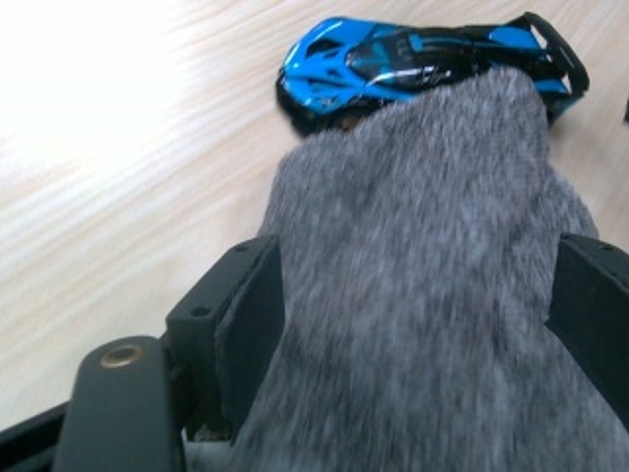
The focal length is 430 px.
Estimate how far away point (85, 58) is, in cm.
20.3
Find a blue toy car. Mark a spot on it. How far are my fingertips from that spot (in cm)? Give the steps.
Where the fingertips would meet: at (412, 264), depth ~ 11.4 cm
Blue toy car: at (362, 63), depth ~ 20.0 cm
Ahead = object depth - fingertip depth = 20.0 - 11.4 = 8.6 cm
Right of the fingertips ~ -1.6 cm
Down from the fingertips ~ -8.8 cm
Straight-line distance = sqrt(ahead**2 + right**2 + down**2) = sqrt(8.6**2 + (-1.6)**2 + (-8.8)**2) = 12.4 cm
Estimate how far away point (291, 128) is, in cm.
20.3
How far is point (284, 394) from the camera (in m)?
0.107
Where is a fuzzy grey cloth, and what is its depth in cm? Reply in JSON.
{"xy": [425, 380], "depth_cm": 11.1}
